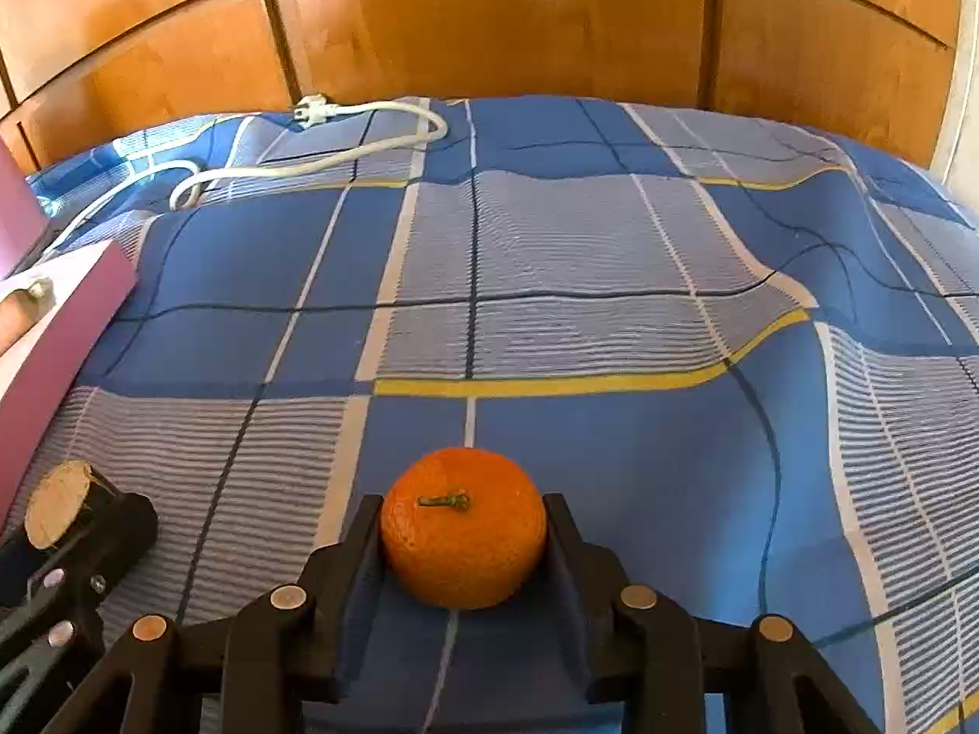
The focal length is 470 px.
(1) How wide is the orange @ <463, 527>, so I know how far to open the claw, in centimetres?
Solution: 3.7 cm wide.
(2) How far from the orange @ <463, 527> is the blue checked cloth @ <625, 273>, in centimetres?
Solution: I get 14.7 cm.
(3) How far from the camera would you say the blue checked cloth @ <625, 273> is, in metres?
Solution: Depth: 0.197 m.
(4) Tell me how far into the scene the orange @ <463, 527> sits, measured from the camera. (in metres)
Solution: The camera is 0.096 m from the orange @ <463, 527>.
